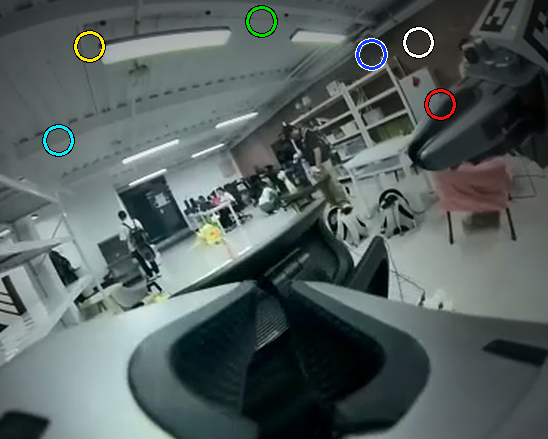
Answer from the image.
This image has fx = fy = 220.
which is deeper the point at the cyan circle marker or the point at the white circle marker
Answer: The point at the white circle marker.
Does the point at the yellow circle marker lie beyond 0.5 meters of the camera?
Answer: Yes.
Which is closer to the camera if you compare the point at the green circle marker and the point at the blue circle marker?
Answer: The point at the green circle marker.
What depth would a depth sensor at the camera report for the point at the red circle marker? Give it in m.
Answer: 0.19 meters.
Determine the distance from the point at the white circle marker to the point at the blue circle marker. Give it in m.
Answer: 0.99 meters.
